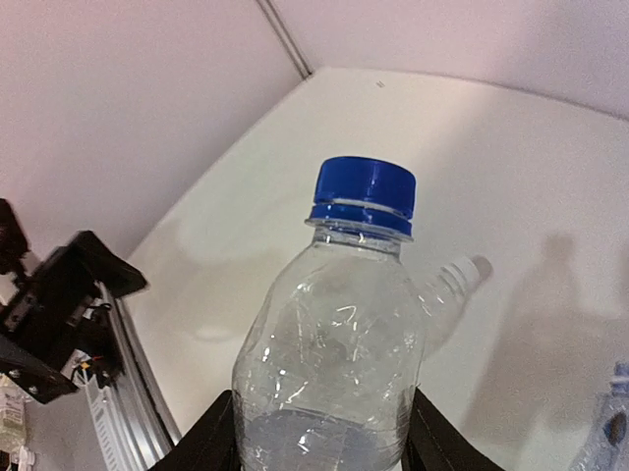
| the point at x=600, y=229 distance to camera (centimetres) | 26.8 |
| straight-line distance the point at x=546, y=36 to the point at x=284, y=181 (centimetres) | 47.0 |
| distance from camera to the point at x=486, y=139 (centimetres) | 40.8 |
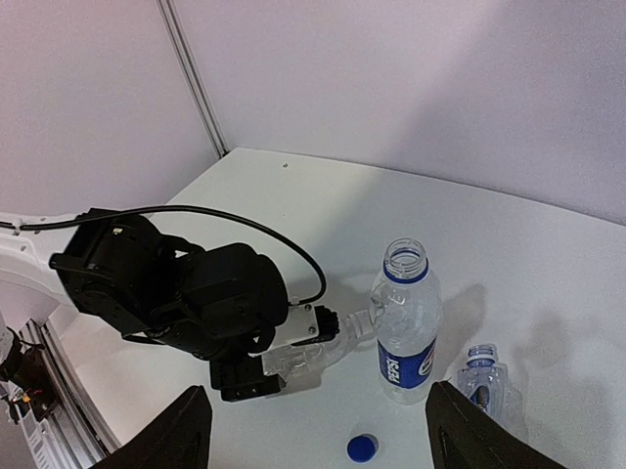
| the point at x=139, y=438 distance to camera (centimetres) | 6.1 |
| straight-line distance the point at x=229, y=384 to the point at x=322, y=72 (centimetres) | 57.8 |
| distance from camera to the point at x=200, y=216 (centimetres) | 72.2 |
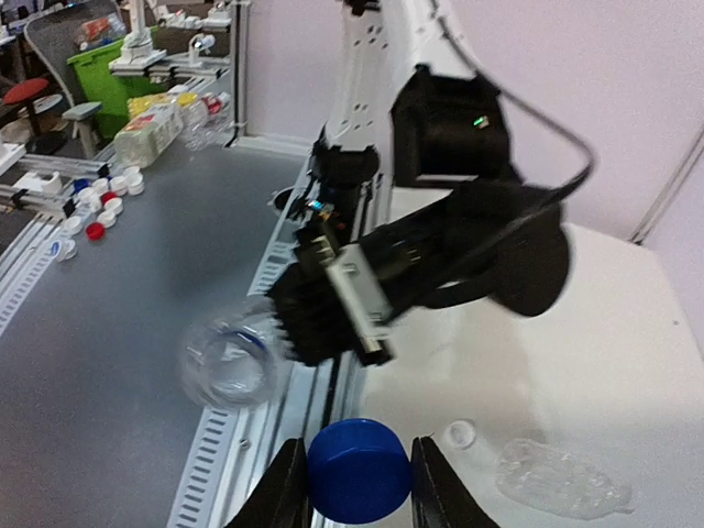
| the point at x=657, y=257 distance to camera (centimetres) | 72.8 |
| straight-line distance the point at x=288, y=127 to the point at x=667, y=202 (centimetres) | 92.9 |
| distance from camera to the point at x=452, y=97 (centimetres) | 22.6 |
